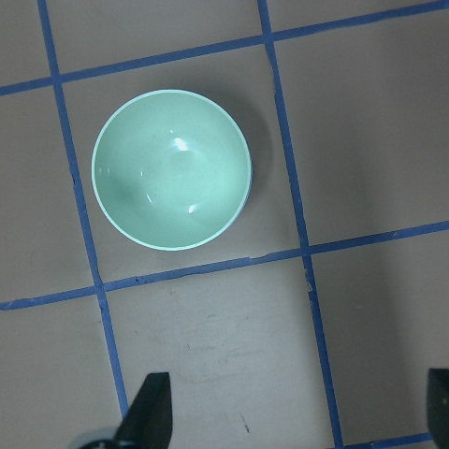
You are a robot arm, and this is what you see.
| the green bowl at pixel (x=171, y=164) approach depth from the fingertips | 32.5 cm. |
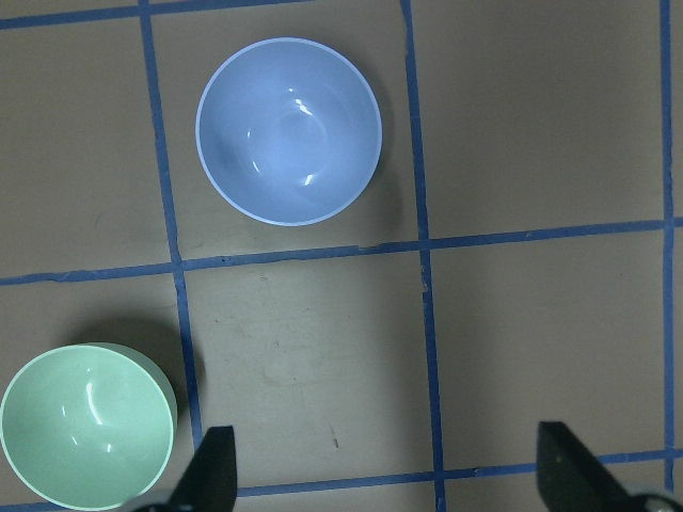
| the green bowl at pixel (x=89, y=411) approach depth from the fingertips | 30.9 cm. |
